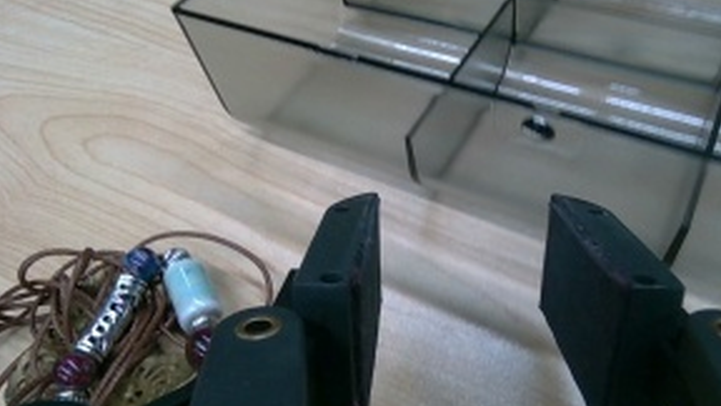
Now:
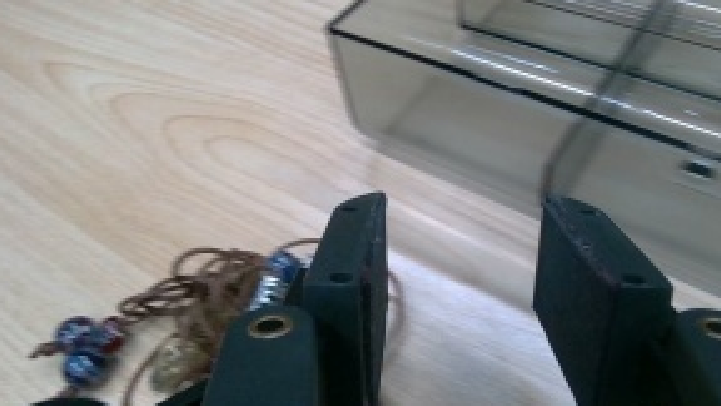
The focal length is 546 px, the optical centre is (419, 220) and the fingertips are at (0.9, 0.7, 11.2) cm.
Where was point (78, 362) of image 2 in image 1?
out of view
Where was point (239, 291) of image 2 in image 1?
[97, 293]
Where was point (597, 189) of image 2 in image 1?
[479, 160]
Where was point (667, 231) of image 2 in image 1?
[536, 197]
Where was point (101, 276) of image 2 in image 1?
out of view
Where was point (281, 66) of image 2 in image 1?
[168, 58]
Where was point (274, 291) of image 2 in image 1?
[127, 290]
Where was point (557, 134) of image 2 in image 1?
[421, 106]
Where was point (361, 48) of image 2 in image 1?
[214, 29]
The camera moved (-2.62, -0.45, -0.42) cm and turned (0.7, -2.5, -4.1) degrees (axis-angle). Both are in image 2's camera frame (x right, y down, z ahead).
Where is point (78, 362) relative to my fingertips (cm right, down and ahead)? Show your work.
Same point in image 1: out of view, so can't triangulate
Estimated depth ≈ 12.8 cm
Right of the camera = (x − centre x) × depth / focal length = (78 − 419) × 12.8 / 546 = -8.0 cm
Down from the camera = (y − centre y) × depth / focal length = (362 − 220) × 12.8 / 546 = 3.3 cm
From the fingertips = (right, down, depth) − fingertips = (-8.0, 3.3, 12.8) − (0.9, 0.7, 11.2) = (-8.9, 2.6, 1.6) cm
Between the fingers? no
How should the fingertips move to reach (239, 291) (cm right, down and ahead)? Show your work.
Same point in image 1: (97, 293)
Lens distortion: small
Without the rotation = (97, 293) rotated by (-0.7, 2.5, 4.1) degrees = (123, 276)
Disparity in x = 123 − 239 = -116 px
Pixels from centre = 123 − 419 = -296 px
Depth = (focal length × move right − pixels from centre × move ahead) / disparity = (546 × (-2.62) − (-296) × (-0.42)) / (-116) = (-1430.52 − 124.32) / (-116) = -1554.84 / (-116) = 13.4 cm
Right of the camera = (x − centre x) × depth / focal length = (239 − 419) × 13.4 / 546 = -4.4 cm
Down from the camera = (y − centre y) × depth / focal length = (291 − 220) × 13.4 / 546 = 1.7 cm
From the fingertips = (right, down, depth) − fingertips = (-4.4, 1.7, 13.4) − (0.9, 0.7, 11.2) = (-5.3, 1.0, 2.2) cm
Between the fingers? no
